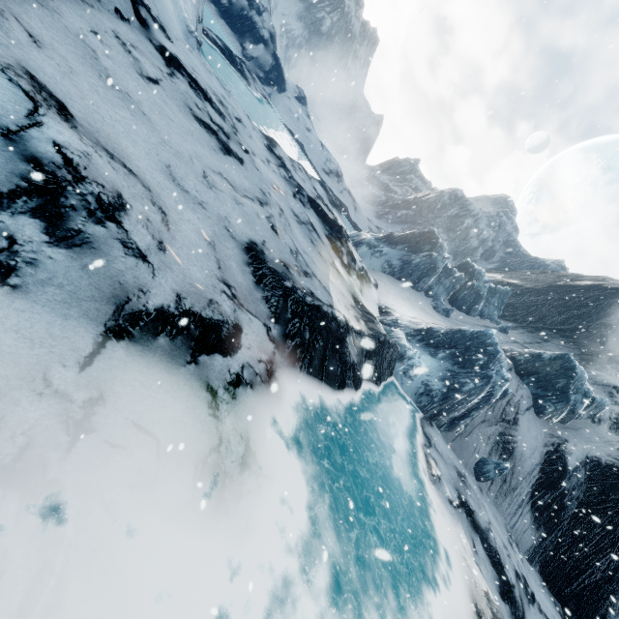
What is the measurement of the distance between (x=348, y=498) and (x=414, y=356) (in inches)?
482

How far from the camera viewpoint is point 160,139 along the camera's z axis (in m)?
8.17

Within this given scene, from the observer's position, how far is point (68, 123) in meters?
5.30

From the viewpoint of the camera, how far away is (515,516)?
1861 cm

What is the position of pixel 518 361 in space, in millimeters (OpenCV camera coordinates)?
(16576, 4096, 24500)

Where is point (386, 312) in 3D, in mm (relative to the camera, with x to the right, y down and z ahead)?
(5582, 246, 22469)

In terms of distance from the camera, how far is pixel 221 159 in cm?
1143

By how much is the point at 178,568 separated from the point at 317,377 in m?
5.60

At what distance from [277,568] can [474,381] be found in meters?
18.0

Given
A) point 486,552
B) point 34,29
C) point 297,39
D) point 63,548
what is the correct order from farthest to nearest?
point 297,39
point 486,552
point 34,29
point 63,548

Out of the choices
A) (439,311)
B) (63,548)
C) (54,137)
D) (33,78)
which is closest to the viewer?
(63,548)

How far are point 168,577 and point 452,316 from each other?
106 ft

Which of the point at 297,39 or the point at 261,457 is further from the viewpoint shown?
the point at 297,39

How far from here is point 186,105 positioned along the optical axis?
1080 centimetres

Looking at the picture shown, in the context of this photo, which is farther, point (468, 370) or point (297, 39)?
point (297, 39)

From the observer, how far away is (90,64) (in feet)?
23.9

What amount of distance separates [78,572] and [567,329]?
4568 centimetres

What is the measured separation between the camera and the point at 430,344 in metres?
20.4

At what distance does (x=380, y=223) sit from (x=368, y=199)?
10.9 m

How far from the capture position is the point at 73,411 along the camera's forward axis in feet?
11.4

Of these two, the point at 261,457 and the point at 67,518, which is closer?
the point at 67,518

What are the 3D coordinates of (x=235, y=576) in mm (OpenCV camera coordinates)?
(-995, 3598, 4164)

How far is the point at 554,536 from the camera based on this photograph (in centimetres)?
1936
